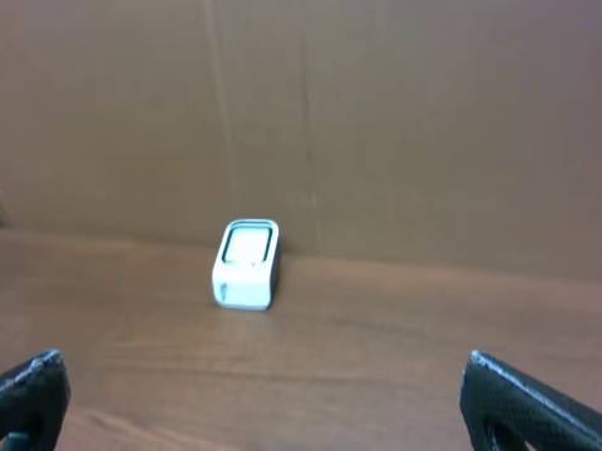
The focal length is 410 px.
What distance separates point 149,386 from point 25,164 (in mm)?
651

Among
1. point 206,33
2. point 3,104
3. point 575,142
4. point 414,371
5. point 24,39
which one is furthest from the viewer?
point 3,104

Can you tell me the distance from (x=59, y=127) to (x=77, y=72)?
0.441 ft

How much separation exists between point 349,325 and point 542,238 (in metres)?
0.31

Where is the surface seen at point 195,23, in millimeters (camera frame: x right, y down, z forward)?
(-162, -308, 602)

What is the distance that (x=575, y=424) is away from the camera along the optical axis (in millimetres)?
66

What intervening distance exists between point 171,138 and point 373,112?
1.163 feet

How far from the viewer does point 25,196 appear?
898mm

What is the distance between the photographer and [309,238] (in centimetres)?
73.4

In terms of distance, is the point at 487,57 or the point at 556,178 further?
the point at 556,178

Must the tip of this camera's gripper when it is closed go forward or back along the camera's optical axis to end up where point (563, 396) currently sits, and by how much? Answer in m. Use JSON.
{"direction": "back", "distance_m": 0.020}

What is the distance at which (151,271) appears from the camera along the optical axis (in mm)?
726

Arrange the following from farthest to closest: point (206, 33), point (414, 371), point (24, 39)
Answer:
point (24, 39), point (206, 33), point (414, 371)

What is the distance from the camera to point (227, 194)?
736mm

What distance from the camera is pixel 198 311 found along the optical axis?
24.30 inches

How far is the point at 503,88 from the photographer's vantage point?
0.55m

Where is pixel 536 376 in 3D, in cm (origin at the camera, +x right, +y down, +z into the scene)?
(26.4, 17.1, 48.4)

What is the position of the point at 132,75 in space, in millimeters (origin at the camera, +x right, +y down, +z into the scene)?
(-291, -258, 671)

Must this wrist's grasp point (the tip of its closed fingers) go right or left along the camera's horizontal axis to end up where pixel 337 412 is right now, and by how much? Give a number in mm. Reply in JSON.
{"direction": "right", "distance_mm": 49}

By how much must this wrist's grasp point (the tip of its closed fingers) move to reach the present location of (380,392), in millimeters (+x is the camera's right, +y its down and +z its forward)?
(99, 157, 380)

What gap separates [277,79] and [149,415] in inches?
19.24

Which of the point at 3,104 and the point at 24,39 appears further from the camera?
the point at 3,104

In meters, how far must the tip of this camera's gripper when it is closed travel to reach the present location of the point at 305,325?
0.50

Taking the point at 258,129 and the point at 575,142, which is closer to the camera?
the point at 575,142

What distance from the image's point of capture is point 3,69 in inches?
29.17

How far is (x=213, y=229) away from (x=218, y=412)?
1.291ft

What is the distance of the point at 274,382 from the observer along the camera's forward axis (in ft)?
1.62
